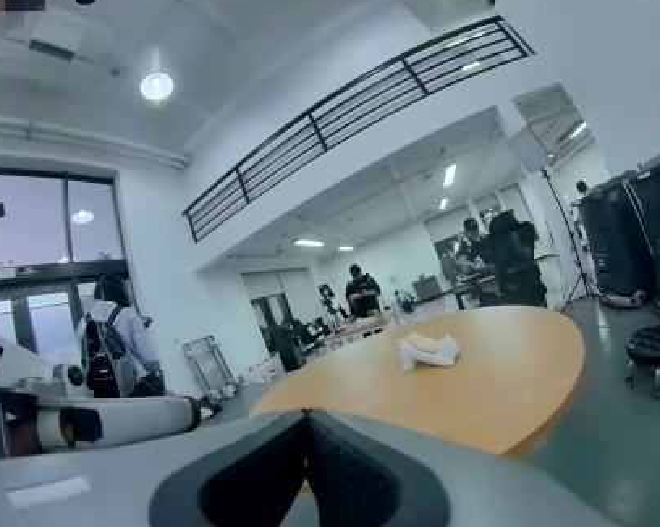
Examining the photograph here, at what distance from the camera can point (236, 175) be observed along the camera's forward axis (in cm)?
380.8

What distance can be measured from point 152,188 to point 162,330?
2.609 meters

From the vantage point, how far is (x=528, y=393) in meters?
0.319

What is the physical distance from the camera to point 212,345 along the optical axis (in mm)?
3707

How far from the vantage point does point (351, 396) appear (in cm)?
56.4

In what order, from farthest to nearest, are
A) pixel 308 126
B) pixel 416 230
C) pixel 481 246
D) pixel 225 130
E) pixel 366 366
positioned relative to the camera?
pixel 416 230 > pixel 225 130 > pixel 308 126 > pixel 481 246 > pixel 366 366

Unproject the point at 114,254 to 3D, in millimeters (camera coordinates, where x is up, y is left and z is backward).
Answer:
(238, 3423, -3079)

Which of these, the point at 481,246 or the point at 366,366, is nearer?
the point at 366,366

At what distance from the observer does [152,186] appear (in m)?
3.796

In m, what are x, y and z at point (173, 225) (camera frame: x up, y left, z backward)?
(0.759, 2.830, -3.970)

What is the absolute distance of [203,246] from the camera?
3.953 meters

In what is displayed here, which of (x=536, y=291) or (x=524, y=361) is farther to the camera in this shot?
(x=536, y=291)

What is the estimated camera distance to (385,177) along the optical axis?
3586 millimetres

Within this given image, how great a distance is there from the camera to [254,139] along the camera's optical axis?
143.61 inches

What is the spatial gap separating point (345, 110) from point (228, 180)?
218.1cm

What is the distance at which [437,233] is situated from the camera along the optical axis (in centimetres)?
594.8

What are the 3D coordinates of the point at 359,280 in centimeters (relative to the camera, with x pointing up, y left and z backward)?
(-27.1, -48.9, -395.3)

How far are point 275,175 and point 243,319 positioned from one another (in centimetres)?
280.7

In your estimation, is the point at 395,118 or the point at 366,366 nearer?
the point at 366,366

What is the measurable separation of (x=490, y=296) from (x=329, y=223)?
315.1cm

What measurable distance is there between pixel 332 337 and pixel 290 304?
10.154ft

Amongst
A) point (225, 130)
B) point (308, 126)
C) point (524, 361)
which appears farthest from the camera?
point (225, 130)

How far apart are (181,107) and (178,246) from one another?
2.408 m
